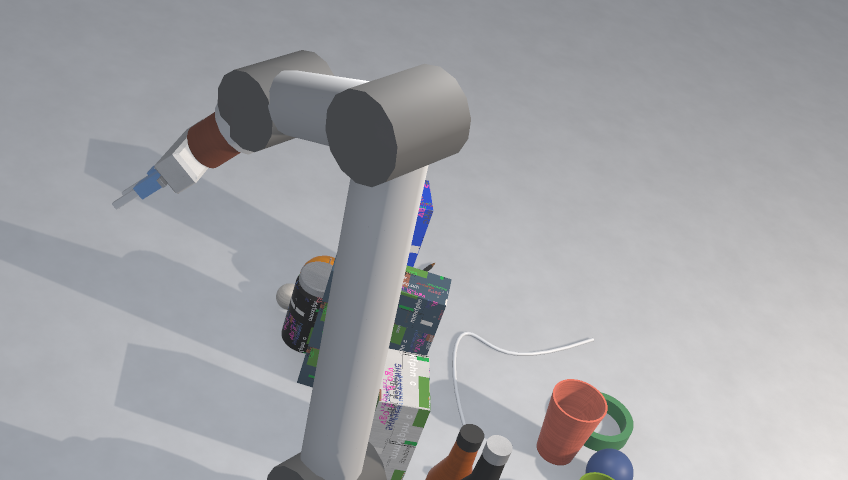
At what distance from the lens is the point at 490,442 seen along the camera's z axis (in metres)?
1.480

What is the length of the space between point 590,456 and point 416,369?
1.163 ft

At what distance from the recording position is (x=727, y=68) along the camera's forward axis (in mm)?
2962

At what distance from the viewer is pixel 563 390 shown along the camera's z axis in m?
1.892

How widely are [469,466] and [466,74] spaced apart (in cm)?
120.2

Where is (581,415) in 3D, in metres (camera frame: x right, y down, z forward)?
(0.225, 0.251, 1.912)

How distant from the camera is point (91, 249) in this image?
6.493ft

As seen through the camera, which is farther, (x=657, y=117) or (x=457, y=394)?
(x=657, y=117)

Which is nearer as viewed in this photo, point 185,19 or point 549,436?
point 549,436

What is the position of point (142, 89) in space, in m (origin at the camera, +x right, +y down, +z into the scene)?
(-0.487, -0.260, 2.313)

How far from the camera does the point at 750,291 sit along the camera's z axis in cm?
235.0

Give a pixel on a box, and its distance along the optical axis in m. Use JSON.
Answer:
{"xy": [401, 410], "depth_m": 1.682}

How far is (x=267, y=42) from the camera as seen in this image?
8.314 ft

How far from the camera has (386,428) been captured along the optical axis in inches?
67.06

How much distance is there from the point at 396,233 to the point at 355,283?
77 mm

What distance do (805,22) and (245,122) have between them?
2073mm

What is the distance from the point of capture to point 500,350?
204.9 centimetres

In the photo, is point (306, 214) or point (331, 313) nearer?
point (331, 313)
